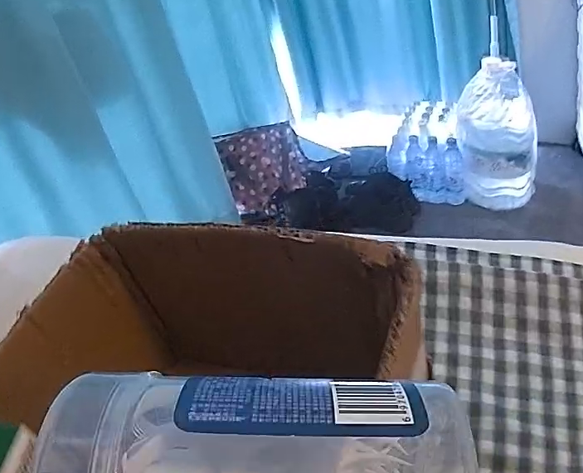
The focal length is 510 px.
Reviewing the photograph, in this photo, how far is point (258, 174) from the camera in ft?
5.34

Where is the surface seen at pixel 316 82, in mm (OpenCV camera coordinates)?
(109, -640, 2045)

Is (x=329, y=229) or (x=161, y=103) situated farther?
(x=329, y=229)

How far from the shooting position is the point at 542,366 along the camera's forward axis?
1.094ft

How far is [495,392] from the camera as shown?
0.33 metres

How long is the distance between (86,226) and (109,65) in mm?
363

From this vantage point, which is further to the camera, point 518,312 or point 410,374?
point 518,312

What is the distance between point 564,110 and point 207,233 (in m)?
1.84

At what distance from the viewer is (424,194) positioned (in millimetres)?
1566

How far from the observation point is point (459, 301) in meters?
0.38

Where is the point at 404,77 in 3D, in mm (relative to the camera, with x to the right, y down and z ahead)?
(451, -648, 1951)

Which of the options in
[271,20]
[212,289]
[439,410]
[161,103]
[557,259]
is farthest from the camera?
[271,20]

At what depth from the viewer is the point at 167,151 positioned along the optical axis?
1.25m

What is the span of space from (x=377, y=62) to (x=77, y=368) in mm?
1878

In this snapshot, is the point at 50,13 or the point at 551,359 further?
the point at 50,13

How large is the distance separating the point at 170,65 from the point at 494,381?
44.90 inches

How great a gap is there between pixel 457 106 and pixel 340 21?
68.0 centimetres

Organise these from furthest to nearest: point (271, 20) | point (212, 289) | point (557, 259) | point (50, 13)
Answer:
point (271, 20) > point (50, 13) > point (557, 259) > point (212, 289)

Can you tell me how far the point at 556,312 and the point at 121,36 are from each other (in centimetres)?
107.2

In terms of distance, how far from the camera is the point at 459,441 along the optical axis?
0.275 ft

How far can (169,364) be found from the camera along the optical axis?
1.308ft

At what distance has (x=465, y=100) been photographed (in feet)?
4.63

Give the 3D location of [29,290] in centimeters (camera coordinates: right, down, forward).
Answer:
(-31.2, 5.5, 55.2)
